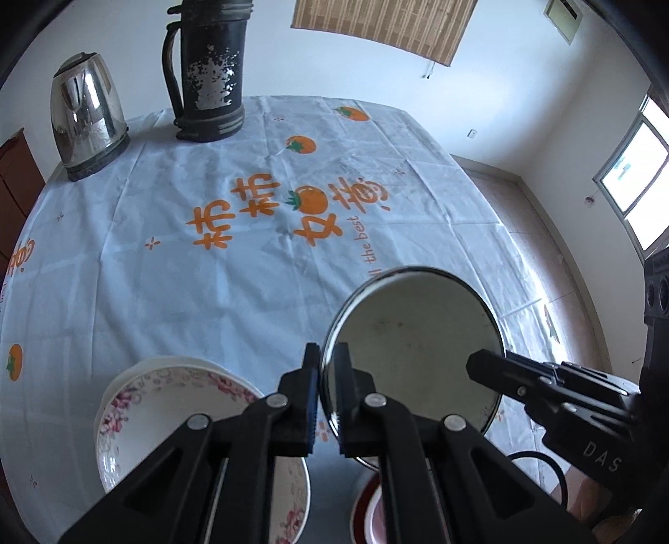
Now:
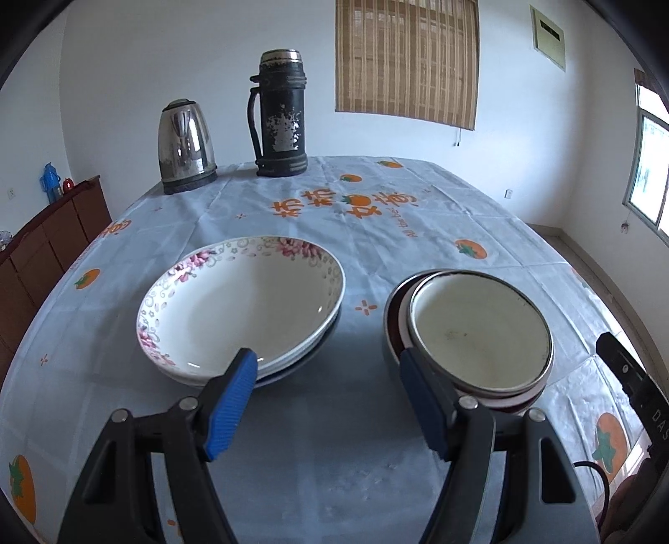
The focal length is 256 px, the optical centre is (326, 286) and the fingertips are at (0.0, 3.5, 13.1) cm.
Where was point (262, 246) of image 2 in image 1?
[190, 377]
